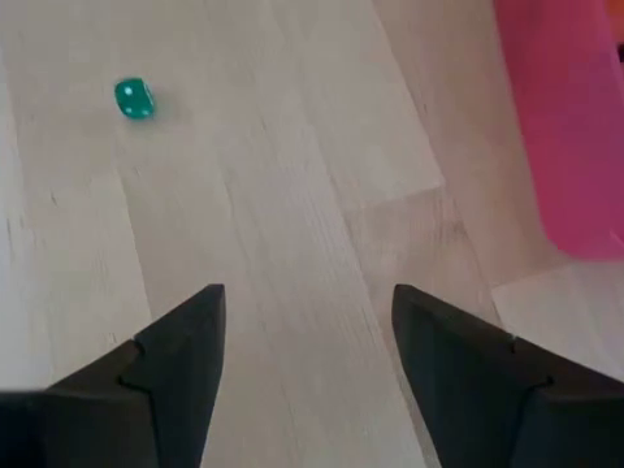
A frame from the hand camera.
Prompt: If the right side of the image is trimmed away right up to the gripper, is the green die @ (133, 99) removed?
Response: no

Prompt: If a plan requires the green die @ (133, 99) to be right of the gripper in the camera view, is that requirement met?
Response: no

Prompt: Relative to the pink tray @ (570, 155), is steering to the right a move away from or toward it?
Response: toward

